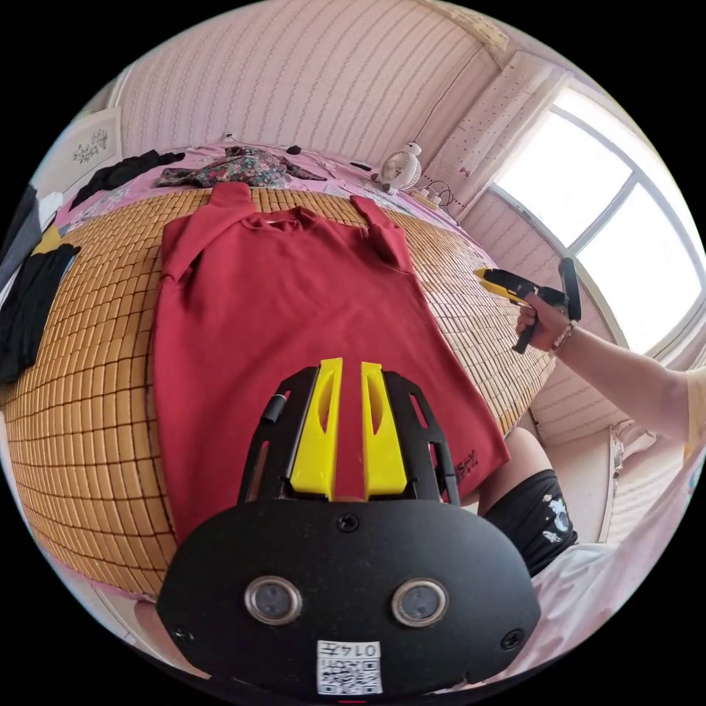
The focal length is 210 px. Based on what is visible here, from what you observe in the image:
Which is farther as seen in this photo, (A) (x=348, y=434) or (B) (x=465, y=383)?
(B) (x=465, y=383)

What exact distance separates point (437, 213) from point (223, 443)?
1404 millimetres

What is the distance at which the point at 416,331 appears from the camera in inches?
13.98

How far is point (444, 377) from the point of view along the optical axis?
1.059 ft

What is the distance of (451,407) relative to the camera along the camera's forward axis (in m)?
0.30

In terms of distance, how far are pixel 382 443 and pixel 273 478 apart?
4.1 centimetres

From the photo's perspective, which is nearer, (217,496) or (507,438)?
(217,496)

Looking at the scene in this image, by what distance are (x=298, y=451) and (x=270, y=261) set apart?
0.34m

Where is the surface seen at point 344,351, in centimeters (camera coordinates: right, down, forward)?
(-1.5, -1.2, 28.3)

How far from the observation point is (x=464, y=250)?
0.80 meters

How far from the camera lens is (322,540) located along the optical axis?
41mm

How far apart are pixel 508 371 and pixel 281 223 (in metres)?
0.64

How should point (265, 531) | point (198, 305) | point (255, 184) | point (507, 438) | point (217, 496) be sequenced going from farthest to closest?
point (255, 184)
point (507, 438)
point (198, 305)
point (217, 496)
point (265, 531)

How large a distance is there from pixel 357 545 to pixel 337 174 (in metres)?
1.19

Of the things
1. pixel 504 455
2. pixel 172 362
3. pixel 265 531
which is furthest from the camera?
pixel 504 455

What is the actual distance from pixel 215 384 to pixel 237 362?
1.42 inches

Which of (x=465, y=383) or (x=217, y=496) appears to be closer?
(x=217, y=496)

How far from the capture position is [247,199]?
39.3cm

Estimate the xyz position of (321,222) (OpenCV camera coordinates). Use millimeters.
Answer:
(-78, -320, 416)

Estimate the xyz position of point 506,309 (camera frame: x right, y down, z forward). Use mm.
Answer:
(574, -194, 649)

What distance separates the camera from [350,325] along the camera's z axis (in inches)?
12.21

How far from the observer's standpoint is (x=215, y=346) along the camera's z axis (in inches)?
8.52

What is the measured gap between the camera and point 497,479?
0.31 m
